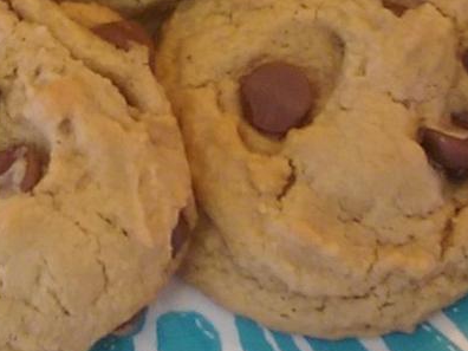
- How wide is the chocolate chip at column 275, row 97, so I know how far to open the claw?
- 1.3 cm
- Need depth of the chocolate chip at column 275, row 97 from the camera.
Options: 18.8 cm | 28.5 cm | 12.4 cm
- 28.5 cm
